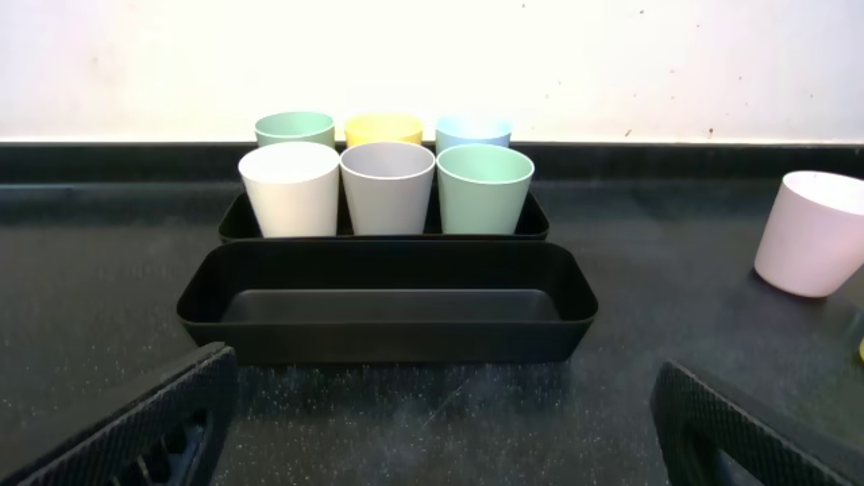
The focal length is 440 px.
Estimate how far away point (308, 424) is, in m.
0.253
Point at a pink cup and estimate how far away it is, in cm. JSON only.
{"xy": [814, 232], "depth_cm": 33.9}
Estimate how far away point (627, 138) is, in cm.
57.4
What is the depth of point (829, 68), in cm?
53.9
